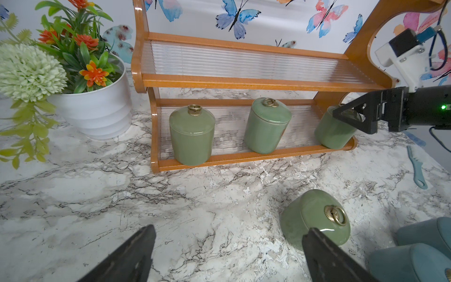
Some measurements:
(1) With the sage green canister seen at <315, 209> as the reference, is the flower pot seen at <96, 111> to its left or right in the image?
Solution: Left.
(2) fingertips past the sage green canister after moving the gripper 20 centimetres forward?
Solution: Yes.
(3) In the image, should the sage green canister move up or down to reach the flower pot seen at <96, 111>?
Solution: Up.
